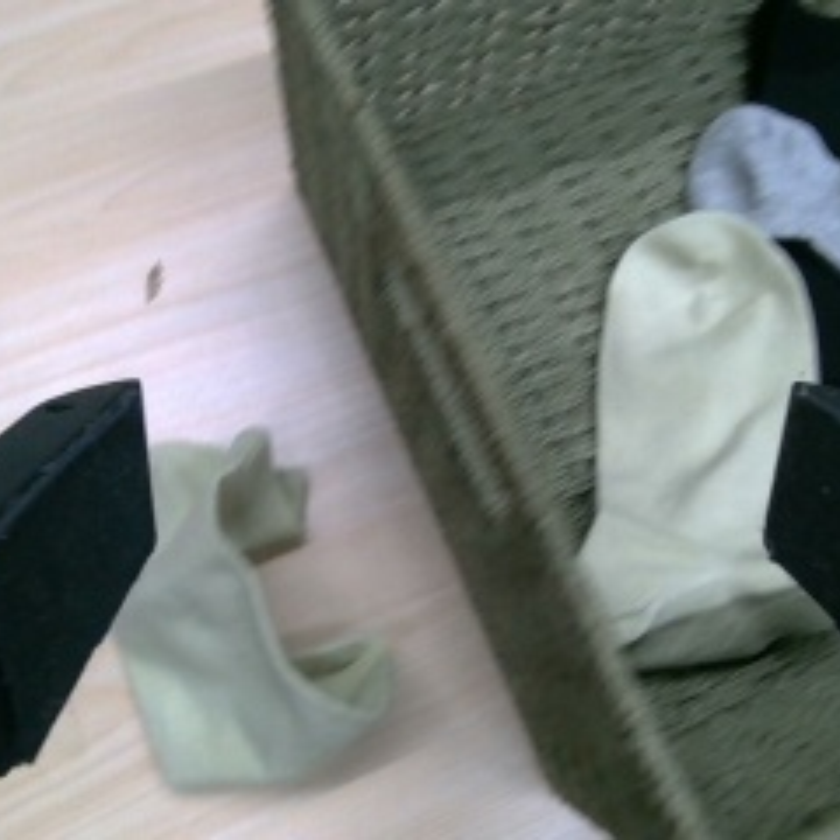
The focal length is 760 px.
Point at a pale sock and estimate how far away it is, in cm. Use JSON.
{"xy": [257, 712], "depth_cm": 24.8}
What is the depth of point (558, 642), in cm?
18.3
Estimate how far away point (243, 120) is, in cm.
32.1
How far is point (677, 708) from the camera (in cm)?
26.2
